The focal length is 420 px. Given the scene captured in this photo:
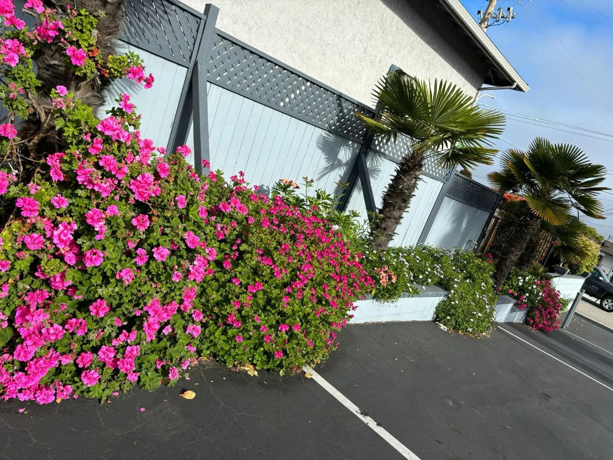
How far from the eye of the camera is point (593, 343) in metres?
10.5

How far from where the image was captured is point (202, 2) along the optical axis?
5047mm

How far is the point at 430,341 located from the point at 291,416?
3462 mm

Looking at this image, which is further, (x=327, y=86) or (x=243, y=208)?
(x=327, y=86)

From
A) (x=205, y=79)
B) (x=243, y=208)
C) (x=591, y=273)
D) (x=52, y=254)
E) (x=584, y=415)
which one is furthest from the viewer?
(x=591, y=273)

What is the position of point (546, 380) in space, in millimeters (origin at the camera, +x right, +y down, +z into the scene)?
(3593, 2250, 6316)

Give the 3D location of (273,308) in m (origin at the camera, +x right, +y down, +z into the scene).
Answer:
(-0.29, 0.68, 3.68)

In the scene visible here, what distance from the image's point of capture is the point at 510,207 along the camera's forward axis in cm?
1151

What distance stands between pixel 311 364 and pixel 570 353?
711cm

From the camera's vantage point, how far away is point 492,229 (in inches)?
476

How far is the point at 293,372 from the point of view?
3.87 metres

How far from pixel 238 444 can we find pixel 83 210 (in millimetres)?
1808

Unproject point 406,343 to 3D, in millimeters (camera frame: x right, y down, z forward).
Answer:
(1352, 1535, 5738)

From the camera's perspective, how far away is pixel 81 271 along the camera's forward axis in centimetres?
269

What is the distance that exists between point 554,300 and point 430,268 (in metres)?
4.82

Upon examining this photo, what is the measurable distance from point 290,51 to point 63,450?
220 inches

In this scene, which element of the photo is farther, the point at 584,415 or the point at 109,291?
the point at 584,415

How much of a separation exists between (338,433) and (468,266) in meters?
6.30

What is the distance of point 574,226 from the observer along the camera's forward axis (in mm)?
10117

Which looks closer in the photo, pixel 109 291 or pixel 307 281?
pixel 109 291

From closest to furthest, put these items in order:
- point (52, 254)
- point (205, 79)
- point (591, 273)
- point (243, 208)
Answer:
1. point (52, 254)
2. point (243, 208)
3. point (205, 79)
4. point (591, 273)

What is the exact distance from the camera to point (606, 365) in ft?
28.5

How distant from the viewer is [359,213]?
719cm
